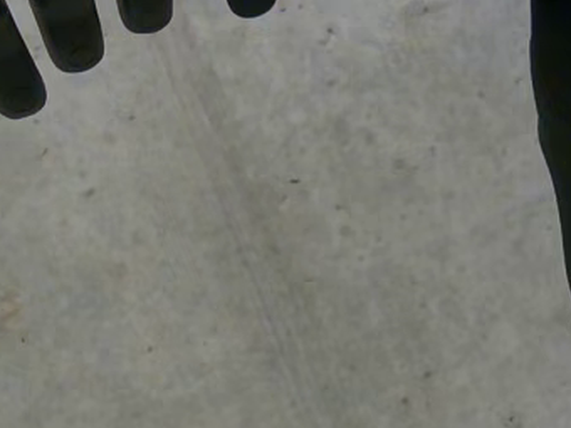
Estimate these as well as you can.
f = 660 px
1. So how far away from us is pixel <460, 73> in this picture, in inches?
About 32.0 in from the camera.
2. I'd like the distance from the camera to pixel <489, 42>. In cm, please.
It's roughly 83.1 cm from the lens.
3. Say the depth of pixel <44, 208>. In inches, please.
The depth is 25.9 in.
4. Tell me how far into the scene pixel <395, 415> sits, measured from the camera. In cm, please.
It's 71.8 cm away.
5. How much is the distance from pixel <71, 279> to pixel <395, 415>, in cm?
Best guess: 37.7 cm.
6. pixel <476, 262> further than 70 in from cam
No.
